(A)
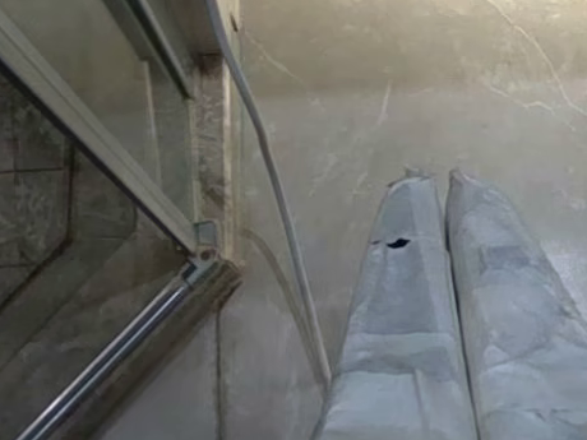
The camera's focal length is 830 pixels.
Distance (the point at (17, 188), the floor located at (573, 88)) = 432 millimetres
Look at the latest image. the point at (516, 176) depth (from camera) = 597 millimetres
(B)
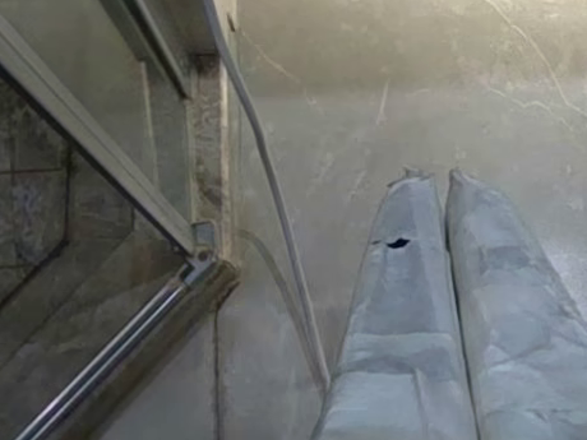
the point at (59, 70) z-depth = 375 millimetres
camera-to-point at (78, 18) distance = 414 millimetres
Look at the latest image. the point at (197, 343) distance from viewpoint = 603 millimetres
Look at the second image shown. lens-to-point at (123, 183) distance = 425 millimetres
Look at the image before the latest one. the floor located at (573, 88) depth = 640 millimetres
